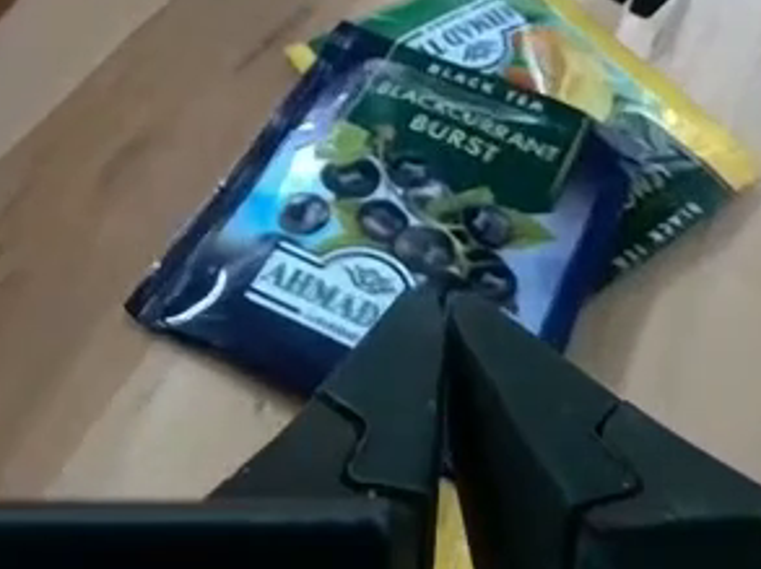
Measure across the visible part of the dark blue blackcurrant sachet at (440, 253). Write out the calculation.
Actual span ≈ 6.5 cm
Endpoints: (241, 163), (575, 314)
Span in the image = √((575 − 241)² + (314 − 163)²) = 367 px
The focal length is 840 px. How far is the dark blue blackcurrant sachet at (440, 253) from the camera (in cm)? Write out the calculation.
Depth = focal length × actual span ÷ span in the image = 840 × 6.5 ÷ 367 = 14.9 cm
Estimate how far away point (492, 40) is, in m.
0.179
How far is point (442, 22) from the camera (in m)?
0.180
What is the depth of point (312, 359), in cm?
13.0
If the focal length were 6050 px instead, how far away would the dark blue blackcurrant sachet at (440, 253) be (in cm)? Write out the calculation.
Depth = focal length × actual span ÷ span in the image = 6050 × 6.5 ÷ 367 = 107.2 cm
